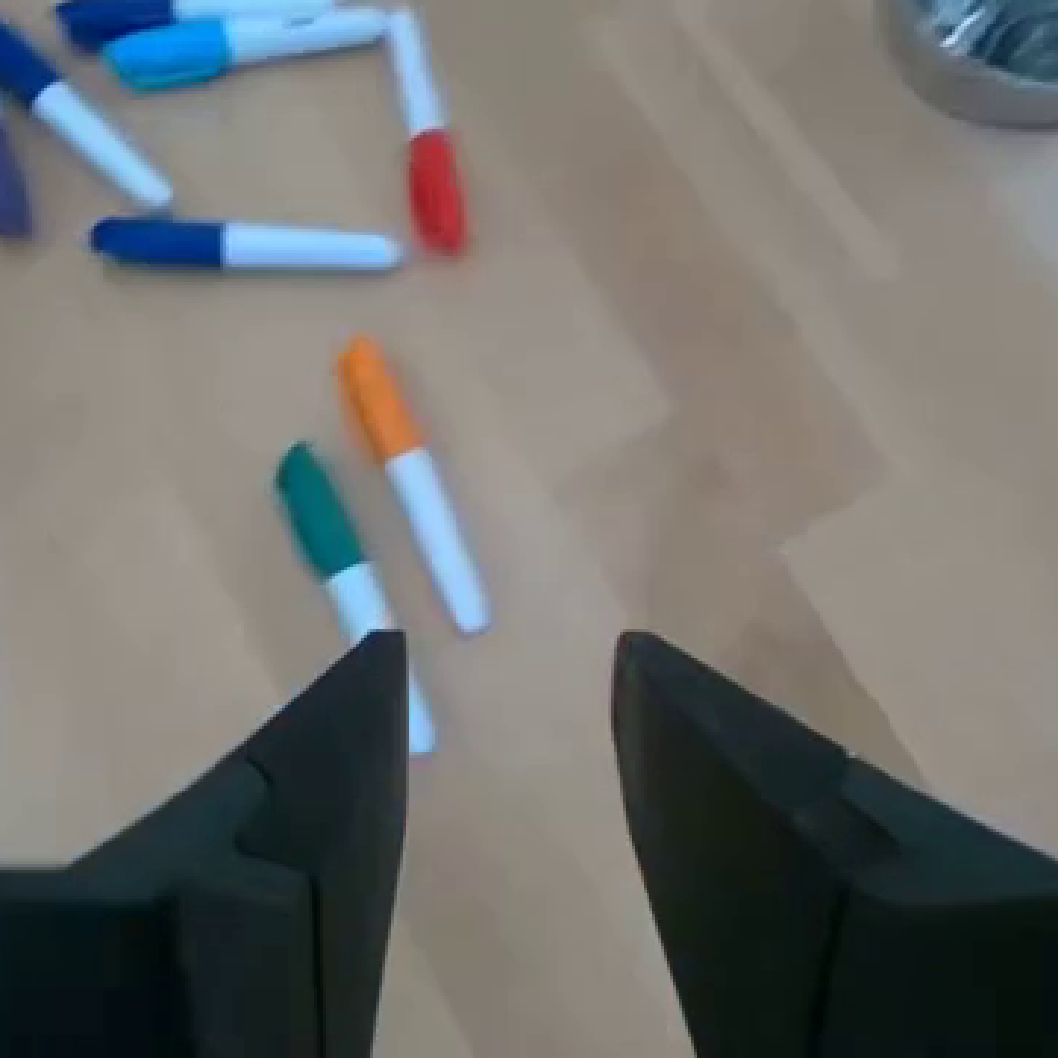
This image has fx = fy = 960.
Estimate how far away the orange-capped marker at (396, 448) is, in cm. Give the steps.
Real size ≈ 8.8 cm
Opposite edges: (349, 348), (483, 629)
Apparent size = √((483 − 349)² + (629 − 348)²) = 311 px
Depth = focal length × real size / apparent size = 960 × 8.8 / 311 = 27.2 cm
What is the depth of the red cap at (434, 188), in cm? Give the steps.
Real size ≈ 3.7 cm
Opposite edges: (424, 134), (447, 250)
Apparent size = √((447 − 424)² + (250 − 134)²) = 118 px
Depth = focal length × real size / apparent size = 960 × 3.7 / 118 = 30.1 cm
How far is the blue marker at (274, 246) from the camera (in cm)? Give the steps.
Real size ≈ 8.9 cm
Opposite edges: (92, 242), (400, 250)
Apparent size = √((400 − 92)² + (250 − 242)²) = 308 px
Depth = focal length × real size / apparent size = 960 × 8.9 / 308 = 27.7 cm
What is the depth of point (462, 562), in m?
0.257
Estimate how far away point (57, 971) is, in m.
0.034
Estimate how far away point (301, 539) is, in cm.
25.8
